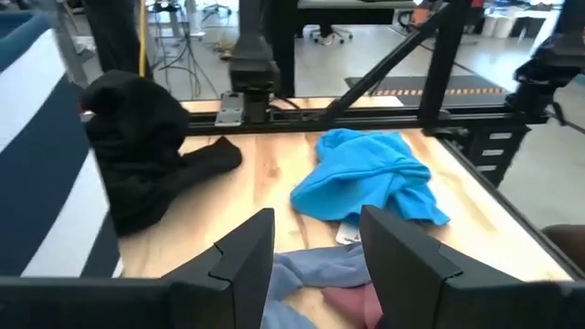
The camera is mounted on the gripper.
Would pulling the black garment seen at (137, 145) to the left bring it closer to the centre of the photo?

no

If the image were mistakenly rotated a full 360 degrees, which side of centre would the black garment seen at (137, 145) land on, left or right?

left

